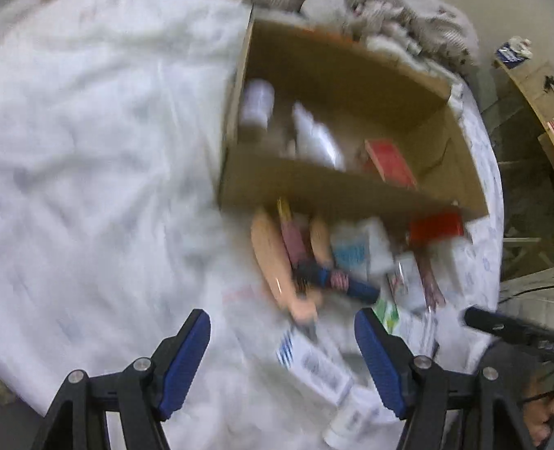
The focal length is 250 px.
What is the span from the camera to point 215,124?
259 millimetres

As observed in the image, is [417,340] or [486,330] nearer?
[486,330]

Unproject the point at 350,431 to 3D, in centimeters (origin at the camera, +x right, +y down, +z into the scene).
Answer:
(6.4, 17.8, 15.8)

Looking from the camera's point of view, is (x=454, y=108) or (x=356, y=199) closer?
(x=356, y=199)

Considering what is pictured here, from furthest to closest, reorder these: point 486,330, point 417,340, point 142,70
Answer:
point 142,70 > point 417,340 > point 486,330

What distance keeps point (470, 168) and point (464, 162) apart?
0.013 metres

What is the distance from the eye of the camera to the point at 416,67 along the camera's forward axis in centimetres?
38.0

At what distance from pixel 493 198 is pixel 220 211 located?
0.547 metres

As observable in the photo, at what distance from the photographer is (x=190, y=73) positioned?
293 mm

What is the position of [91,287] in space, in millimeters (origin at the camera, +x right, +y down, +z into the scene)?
(-158, 49, 166)

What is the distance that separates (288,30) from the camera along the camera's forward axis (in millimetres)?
217

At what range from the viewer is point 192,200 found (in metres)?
0.223

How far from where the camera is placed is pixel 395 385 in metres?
0.061

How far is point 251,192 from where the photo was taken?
0.675 feet

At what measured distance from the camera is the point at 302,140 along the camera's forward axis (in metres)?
0.253

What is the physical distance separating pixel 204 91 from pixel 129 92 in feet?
0.340

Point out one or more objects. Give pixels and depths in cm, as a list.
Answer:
- bed (77, 161): 20.3 cm
- red packet (389, 161): 29.0 cm

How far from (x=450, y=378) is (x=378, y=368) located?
28 millimetres
